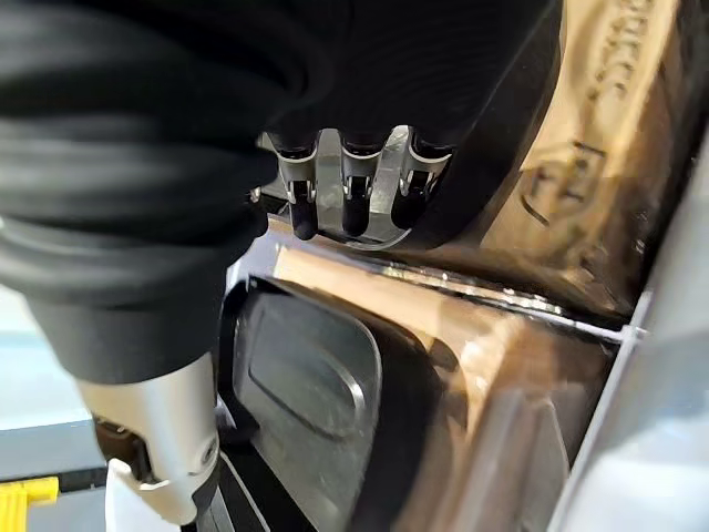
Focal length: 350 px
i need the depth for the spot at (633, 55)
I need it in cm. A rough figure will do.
About 9 centimeters.

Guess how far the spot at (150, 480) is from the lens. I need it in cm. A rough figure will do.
About 8 centimeters.

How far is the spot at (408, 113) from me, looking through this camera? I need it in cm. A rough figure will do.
About 8 centimeters.

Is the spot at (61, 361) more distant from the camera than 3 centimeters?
Yes.

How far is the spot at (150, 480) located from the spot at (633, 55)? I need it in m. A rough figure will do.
About 0.16 meters.

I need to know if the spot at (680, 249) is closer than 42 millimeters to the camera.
No.

